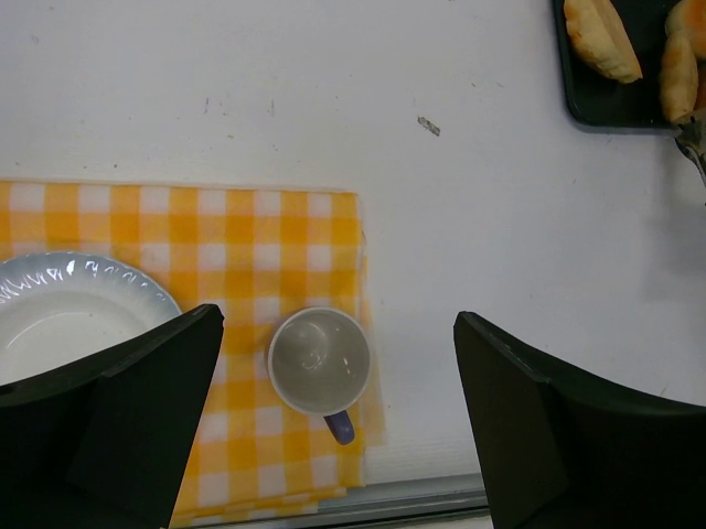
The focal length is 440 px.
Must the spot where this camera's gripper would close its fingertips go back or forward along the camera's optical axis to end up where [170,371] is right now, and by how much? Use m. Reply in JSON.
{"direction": "back", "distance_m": 0.041}

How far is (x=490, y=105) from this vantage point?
1.676 ft

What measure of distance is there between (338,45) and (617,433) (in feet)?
1.59

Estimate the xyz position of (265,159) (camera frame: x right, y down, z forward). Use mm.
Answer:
(-87, -109, 429)

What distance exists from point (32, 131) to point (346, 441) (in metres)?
0.38

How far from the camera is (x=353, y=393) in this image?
0.33 m

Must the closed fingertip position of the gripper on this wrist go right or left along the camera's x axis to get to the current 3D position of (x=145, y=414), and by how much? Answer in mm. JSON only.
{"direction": "left", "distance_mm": 40}

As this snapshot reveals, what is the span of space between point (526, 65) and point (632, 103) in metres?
0.17

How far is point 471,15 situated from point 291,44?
227 mm

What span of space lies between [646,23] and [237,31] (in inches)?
21.96

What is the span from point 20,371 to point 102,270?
0.344 ft

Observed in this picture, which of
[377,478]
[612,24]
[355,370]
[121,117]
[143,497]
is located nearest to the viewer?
[143,497]

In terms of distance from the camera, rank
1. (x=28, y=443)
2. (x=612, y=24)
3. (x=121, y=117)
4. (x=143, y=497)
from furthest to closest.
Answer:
(x=612, y=24) → (x=121, y=117) → (x=143, y=497) → (x=28, y=443)

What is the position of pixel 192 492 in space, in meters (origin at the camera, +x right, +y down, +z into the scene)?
(-0.137, 0.191, 0.367)

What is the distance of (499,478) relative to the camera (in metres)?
0.11

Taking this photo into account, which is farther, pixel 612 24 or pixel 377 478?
pixel 612 24

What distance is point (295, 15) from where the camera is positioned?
17.80 inches

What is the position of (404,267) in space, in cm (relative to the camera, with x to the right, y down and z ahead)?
(5.4, -0.1, 46.1)

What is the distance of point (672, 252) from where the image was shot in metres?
0.57

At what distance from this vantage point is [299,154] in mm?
440

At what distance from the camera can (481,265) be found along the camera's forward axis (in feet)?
1.60

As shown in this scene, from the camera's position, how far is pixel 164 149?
0.40 meters

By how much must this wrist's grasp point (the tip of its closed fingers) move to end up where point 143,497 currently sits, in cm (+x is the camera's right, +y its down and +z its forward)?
(-4.1, 3.5, -5.3)

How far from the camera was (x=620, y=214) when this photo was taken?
0.55 m

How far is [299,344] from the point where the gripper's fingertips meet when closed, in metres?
0.26

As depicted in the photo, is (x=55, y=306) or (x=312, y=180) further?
(x=312, y=180)

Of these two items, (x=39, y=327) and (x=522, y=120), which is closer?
(x=39, y=327)
